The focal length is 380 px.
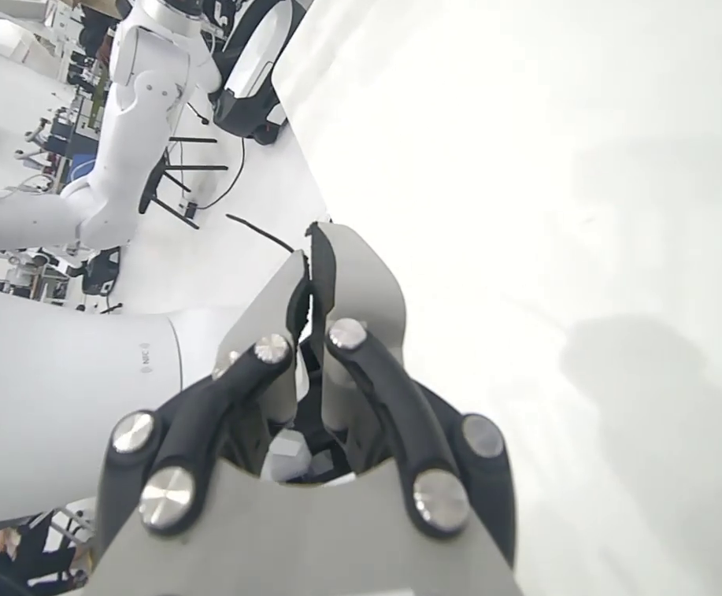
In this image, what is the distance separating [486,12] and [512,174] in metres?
0.167

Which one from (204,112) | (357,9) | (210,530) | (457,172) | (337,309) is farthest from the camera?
(204,112)

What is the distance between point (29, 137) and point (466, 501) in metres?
6.086

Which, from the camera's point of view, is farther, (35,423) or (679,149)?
(35,423)

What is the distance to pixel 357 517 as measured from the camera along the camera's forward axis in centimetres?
6.2

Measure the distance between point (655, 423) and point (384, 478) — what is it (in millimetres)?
213

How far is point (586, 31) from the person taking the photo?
25.7cm

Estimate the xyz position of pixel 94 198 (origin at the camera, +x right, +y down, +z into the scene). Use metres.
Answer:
(-0.444, -0.167, 0.523)

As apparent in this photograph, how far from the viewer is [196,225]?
2478mm

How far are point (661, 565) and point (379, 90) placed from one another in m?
0.427

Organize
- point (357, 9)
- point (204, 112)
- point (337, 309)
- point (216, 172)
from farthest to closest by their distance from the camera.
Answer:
point (204, 112) → point (216, 172) → point (357, 9) → point (337, 309)

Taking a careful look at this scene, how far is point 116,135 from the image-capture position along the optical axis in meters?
0.430

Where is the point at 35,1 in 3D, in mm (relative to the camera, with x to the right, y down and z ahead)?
(-4098, -3725, 3517)

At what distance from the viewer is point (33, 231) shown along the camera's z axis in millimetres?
478

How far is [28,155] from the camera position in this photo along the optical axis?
3.757 meters

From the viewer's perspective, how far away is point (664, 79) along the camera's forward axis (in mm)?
227

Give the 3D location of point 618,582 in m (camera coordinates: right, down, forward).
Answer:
(0.130, 0.144, 0.220)

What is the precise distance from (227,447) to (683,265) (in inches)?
9.83

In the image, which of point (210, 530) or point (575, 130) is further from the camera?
point (575, 130)

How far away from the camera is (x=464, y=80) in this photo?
12.56 inches

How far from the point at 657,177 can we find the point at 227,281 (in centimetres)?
206.0

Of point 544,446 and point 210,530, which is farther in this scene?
point 544,446

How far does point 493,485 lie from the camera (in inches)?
2.79
